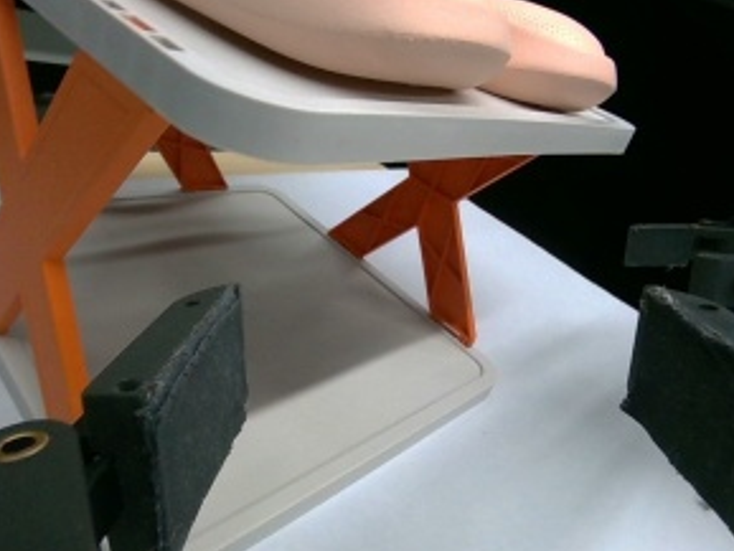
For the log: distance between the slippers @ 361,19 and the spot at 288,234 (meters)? 0.292 meters.
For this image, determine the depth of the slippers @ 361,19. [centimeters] 13.5 centimeters.
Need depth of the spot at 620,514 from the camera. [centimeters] 29.2 centimeters.
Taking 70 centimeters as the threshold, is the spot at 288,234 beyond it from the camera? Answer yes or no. No.
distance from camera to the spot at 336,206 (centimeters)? 51.6 centimeters.
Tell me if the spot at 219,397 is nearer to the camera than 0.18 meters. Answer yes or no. Yes.
